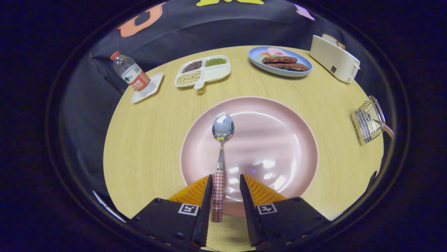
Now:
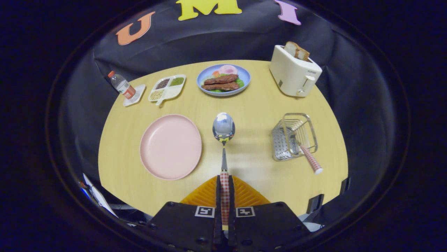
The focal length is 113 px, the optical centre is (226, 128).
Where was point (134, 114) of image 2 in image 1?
[151, 110]
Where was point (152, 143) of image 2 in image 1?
[205, 155]
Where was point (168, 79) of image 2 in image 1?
[200, 61]
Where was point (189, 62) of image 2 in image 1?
[214, 48]
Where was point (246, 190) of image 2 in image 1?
on the gripper
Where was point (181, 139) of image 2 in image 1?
[269, 140]
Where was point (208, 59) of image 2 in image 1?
[237, 45]
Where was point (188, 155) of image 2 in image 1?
[291, 164]
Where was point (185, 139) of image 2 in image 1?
[277, 138]
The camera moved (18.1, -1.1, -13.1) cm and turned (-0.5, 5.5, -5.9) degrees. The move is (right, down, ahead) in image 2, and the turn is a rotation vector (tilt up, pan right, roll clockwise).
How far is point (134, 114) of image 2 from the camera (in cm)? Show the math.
In image 1: (151, 110)
Lens distortion: too large to triangulate
Depth ~ 37.0 cm
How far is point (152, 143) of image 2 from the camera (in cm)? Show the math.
In image 1: (205, 155)
Lens distortion: too large to triangulate
Depth ~ 30.1 cm
